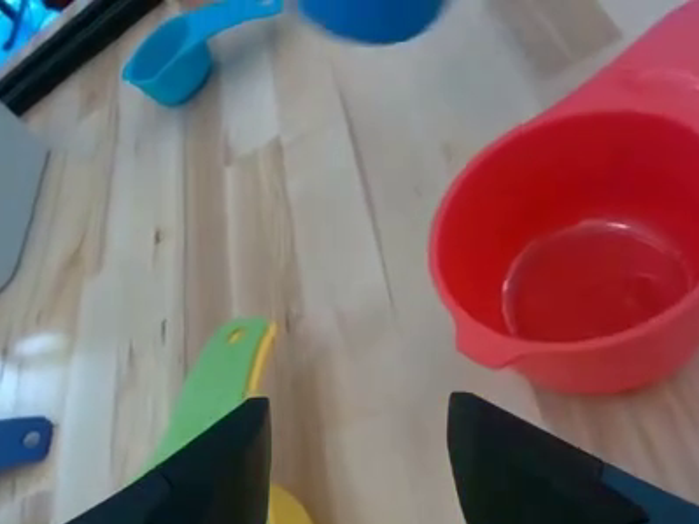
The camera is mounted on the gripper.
Q: Quick one: is the red cup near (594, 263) leftward of the tool tip? (Y/N)
A: N
Q: Determine the axial distance between the fingertips and the red cup. I need it in millimeters.
A: approx. 108 millimetres
